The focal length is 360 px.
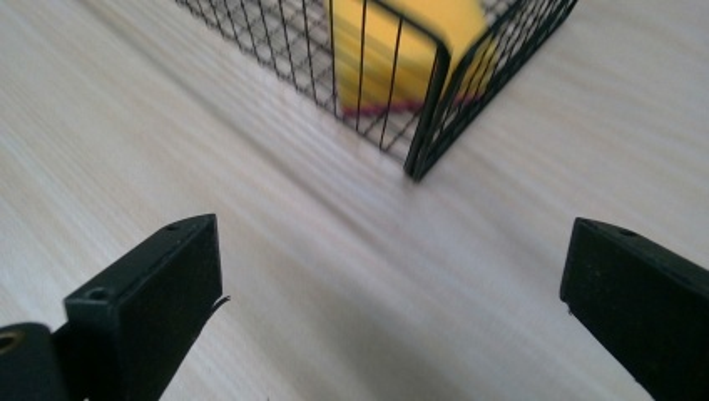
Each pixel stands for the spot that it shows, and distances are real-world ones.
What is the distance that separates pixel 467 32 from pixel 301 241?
12.0cm

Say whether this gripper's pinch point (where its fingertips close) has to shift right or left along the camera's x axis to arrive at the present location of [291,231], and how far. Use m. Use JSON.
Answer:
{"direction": "left", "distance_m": 0.035}

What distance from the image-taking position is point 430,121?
4.99 inches

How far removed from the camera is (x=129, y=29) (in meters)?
0.197

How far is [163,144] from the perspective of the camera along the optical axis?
169 millimetres

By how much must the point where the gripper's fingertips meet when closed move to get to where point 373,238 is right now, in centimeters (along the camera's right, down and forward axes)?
(0.0, 0.9, 4.1)

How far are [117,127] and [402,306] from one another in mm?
155

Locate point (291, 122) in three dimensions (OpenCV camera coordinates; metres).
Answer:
(-0.030, -0.037, 0.175)

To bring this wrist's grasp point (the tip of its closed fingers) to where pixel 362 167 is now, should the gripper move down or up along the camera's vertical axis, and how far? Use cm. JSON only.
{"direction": "up", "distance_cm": 2.1}

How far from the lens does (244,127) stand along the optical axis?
0.570 ft

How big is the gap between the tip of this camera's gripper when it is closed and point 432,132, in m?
0.043

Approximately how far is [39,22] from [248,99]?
130mm

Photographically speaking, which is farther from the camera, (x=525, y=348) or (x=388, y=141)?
(x=388, y=141)

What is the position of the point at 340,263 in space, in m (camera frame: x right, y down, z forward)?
(-0.006, 0.026, 0.149)

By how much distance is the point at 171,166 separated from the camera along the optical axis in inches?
6.50

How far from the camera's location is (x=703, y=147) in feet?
0.575

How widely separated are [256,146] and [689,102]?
0.220 meters

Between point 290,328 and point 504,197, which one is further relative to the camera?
point 504,197

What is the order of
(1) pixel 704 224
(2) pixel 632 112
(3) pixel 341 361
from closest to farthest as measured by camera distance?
1. (3) pixel 341 361
2. (1) pixel 704 224
3. (2) pixel 632 112

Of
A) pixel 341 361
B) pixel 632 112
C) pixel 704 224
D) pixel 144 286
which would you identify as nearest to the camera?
pixel 144 286

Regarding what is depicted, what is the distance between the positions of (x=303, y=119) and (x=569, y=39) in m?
0.155

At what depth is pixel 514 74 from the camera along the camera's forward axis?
18.9cm

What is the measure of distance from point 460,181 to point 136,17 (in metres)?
0.197

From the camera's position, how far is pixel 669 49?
200 millimetres

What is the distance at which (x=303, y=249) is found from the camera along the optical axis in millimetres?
151

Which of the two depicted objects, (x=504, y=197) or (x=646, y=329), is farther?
(x=504, y=197)

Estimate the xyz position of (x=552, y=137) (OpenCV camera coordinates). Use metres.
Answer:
(0.096, -0.030, 0.176)
